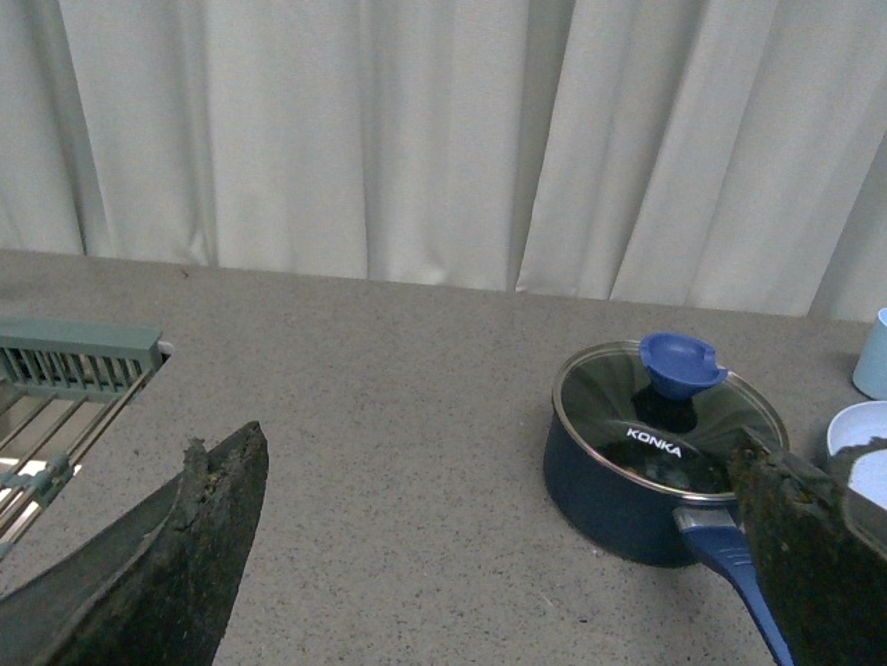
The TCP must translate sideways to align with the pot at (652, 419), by 5.4 in right.
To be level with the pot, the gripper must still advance 8.9 in.
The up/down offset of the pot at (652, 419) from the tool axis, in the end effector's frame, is 6.8 in down.
